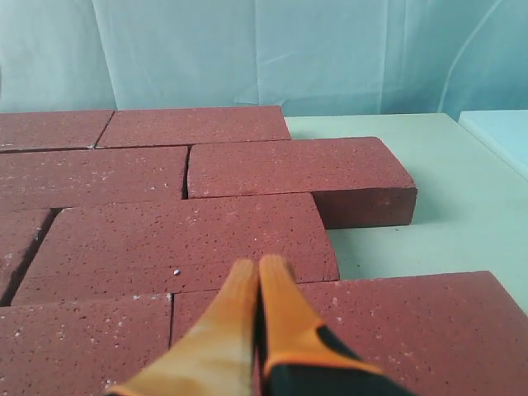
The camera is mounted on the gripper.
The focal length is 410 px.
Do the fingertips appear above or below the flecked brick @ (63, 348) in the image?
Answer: above
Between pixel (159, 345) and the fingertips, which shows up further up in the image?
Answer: the fingertips
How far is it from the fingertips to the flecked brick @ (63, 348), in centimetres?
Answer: 19.6 centimeters
